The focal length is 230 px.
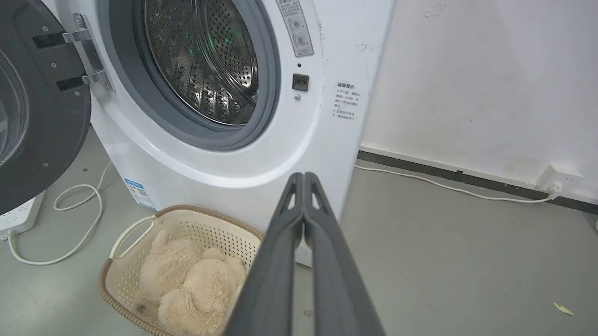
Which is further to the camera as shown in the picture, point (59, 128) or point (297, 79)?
point (59, 128)

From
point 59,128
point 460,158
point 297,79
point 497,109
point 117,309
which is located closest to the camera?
point 297,79

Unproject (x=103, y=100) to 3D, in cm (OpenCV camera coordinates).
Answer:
(-40.9, -13.9, 47.2)

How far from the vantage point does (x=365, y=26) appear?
9.32 inches

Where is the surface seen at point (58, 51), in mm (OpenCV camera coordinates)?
(-405, -195, 365)

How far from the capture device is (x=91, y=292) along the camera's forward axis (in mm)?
535

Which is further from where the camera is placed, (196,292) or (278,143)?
(196,292)

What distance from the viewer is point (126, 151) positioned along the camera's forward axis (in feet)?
1.780

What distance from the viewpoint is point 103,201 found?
75.3 centimetres

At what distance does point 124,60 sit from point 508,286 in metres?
1.035

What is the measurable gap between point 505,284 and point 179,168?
0.881 metres

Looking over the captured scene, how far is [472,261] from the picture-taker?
0.632 m

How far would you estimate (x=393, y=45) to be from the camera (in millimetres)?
697

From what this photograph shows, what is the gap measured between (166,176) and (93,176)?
544mm

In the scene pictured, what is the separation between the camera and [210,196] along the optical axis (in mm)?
531

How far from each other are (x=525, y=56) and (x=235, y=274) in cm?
94.7

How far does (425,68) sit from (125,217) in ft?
3.435

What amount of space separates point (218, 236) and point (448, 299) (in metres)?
0.596

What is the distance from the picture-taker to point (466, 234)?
699 millimetres

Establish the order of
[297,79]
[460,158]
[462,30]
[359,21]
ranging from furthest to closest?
[460,158] → [462,30] → [297,79] → [359,21]

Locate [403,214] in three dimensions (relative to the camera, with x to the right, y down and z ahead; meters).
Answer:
(0.351, 0.162, 0.754)

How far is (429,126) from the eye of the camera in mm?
792

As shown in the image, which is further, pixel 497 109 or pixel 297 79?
pixel 497 109
